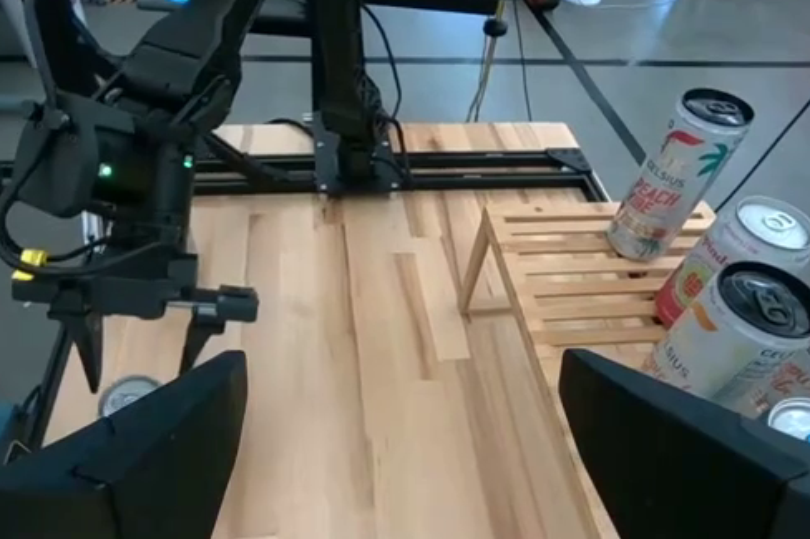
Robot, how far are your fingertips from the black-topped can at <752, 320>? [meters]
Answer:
0.266m from the fingertips.
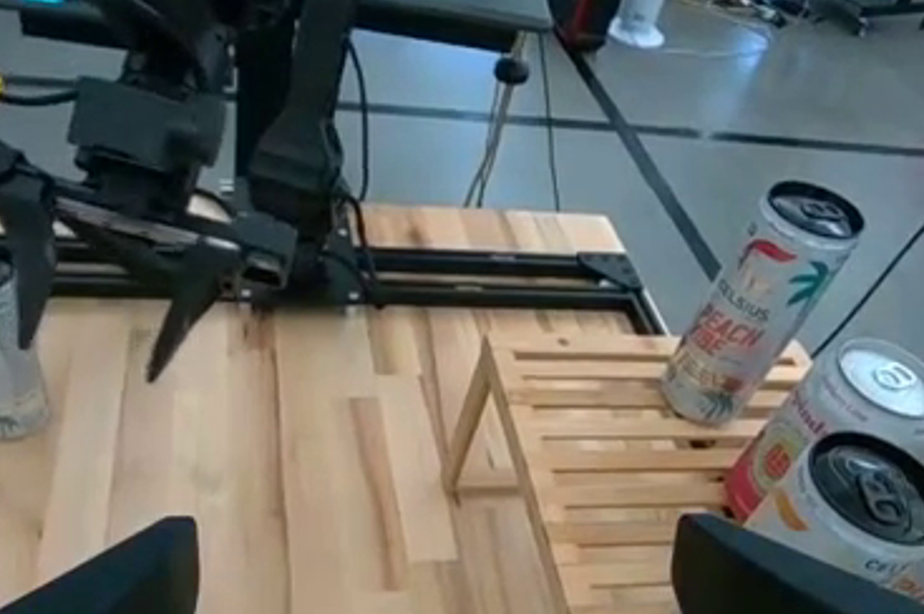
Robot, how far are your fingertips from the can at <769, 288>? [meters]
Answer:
0.427m from the fingertips.
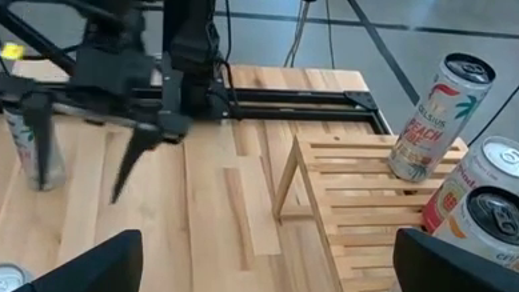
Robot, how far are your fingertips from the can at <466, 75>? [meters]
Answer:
0.428m from the fingertips.
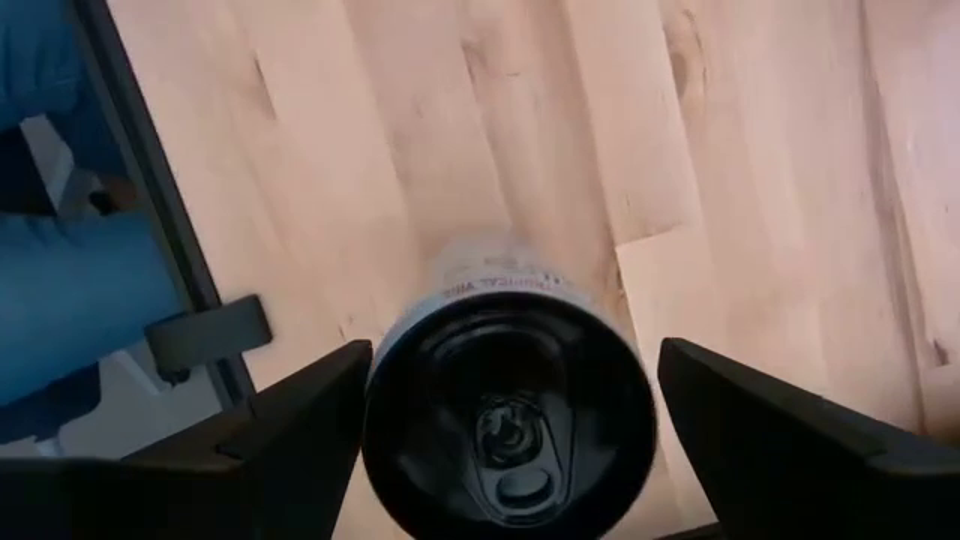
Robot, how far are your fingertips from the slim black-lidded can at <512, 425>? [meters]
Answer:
0.023m from the fingertips.
